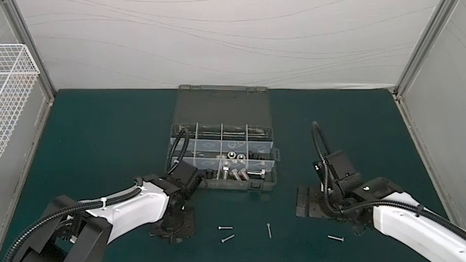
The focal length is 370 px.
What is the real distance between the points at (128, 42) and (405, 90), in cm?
93.5
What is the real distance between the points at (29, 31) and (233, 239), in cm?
83.3
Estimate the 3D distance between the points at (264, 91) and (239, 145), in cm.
26.1
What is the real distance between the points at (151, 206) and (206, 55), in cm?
64.9
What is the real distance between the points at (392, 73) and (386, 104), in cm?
10.3
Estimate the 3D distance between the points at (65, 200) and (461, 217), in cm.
101.7
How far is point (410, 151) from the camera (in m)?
1.113
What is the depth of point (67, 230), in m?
0.520
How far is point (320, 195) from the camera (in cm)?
79.5
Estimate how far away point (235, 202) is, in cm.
100.1
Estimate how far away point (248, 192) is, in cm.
100.9
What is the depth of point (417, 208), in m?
0.546
